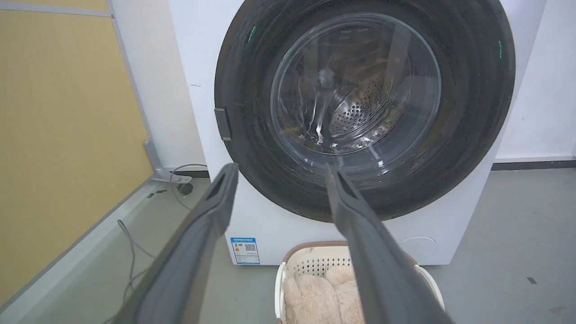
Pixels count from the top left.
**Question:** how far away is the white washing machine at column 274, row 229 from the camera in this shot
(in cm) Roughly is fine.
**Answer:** about 57 centimetres

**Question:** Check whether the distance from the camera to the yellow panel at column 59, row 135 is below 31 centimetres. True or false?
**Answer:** false

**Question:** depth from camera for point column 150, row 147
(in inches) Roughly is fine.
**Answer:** about 41 inches

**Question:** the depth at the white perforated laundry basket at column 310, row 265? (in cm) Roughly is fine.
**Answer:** about 55 centimetres

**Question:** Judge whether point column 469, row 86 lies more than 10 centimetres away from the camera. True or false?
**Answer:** true

